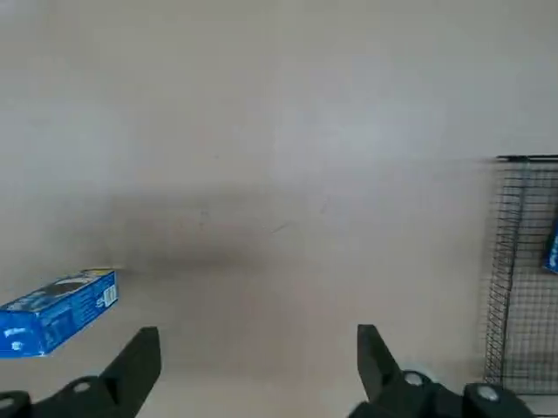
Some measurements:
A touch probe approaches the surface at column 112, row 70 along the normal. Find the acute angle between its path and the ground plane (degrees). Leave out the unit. 90
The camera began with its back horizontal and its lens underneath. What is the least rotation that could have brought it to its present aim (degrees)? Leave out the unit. 8
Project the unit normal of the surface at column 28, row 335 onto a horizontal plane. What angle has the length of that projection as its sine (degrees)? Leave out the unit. 2
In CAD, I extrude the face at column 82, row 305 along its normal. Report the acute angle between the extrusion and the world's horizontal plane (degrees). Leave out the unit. 2
